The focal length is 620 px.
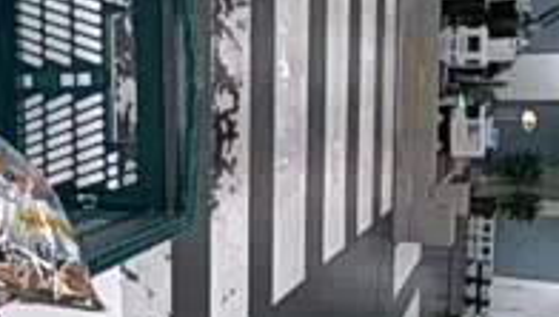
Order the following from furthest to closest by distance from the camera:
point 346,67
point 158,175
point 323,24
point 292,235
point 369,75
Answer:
point 369,75 > point 346,67 > point 323,24 > point 292,235 > point 158,175

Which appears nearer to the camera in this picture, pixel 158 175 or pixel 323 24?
pixel 158 175

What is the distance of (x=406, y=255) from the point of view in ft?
24.653

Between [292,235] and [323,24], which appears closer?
[292,235]

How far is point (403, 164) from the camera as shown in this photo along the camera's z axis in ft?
22.344

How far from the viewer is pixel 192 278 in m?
2.416

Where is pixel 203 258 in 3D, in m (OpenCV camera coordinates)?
(-0.310, 0.404, 2.500)

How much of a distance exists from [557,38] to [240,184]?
13.046 metres

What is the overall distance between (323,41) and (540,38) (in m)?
11.623

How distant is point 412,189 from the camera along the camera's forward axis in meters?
6.999

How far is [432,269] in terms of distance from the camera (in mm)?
9915

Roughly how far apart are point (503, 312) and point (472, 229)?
1842mm

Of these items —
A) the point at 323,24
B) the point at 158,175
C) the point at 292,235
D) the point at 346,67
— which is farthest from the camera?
the point at 346,67

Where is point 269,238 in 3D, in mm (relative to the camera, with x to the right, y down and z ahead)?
(-63, 409, 3226)

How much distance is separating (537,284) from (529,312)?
2.075 ft

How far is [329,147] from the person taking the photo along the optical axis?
4192 mm

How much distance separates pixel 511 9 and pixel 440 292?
187.76 inches

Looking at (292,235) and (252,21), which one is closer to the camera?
(252,21)

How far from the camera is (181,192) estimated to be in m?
0.404

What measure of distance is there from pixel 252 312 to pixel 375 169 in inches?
109.74

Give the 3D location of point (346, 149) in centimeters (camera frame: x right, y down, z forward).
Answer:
(45.8, -6.4, 462.8)

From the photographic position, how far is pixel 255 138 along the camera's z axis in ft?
9.746

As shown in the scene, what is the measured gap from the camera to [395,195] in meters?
6.674
